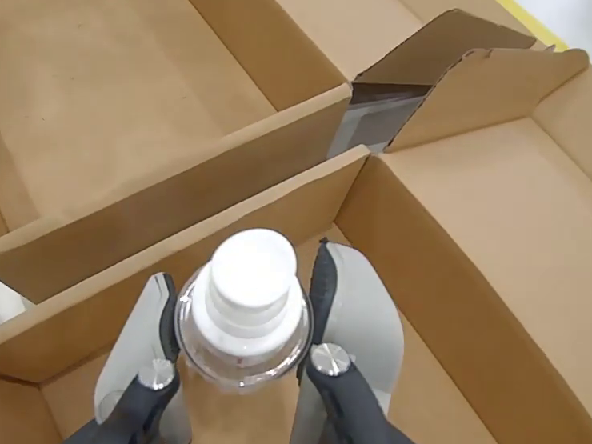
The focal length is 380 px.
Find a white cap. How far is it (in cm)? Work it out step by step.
Position in the image: (250, 301)
Edge pixels: (213, 346), (290, 244)
Size in pixels = √((290 − 213)² + (346 − 244)²) = 128 px
Real size ≈ 3.2 cm
Distance = focal length × real size / size in pixels = 380 × 3.2 / 128 = 9.5 cm
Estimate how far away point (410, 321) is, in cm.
23.2
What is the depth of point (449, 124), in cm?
20.9
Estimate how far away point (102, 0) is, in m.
0.308
